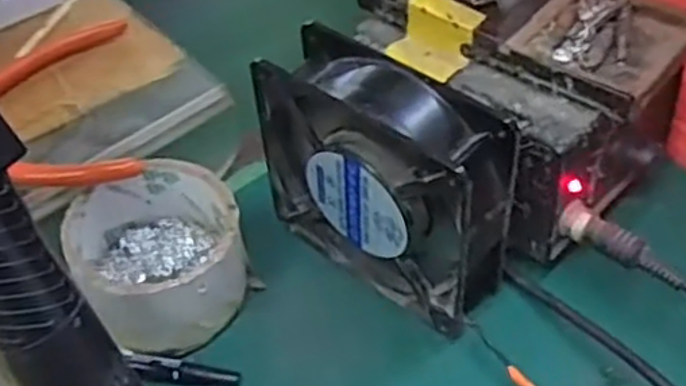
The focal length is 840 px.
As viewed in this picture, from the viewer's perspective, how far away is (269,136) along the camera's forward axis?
421 mm

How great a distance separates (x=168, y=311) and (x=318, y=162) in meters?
0.096

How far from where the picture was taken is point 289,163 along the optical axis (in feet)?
1.414

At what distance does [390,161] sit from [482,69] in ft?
0.251

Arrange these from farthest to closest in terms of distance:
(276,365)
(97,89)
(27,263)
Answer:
1. (97,89)
2. (276,365)
3. (27,263)

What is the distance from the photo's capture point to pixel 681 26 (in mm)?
393

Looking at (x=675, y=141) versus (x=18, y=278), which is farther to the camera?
(x=675, y=141)

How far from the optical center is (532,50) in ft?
1.276

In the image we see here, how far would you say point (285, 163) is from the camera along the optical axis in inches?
16.95

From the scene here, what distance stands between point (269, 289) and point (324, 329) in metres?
0.038

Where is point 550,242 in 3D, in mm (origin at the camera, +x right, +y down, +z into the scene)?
(102, 24, 411)

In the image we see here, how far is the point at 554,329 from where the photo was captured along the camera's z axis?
0.412 m

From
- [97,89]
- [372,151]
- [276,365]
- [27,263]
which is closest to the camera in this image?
[27,263]

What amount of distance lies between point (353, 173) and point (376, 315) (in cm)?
8.3

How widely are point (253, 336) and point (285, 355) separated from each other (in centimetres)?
2.0

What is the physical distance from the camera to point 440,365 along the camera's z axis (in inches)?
15.82

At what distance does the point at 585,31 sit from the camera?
0.396 meters

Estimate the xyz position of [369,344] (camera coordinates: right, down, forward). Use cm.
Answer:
(1.3, 7.4, 41.0)

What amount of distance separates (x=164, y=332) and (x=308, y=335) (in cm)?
6.9

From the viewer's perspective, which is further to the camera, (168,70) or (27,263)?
(168,70)

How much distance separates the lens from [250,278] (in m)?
0.435

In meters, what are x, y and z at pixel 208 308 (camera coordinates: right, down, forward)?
(-0.063, 0.054, 0.399)

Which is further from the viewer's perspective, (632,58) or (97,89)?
(97,89)
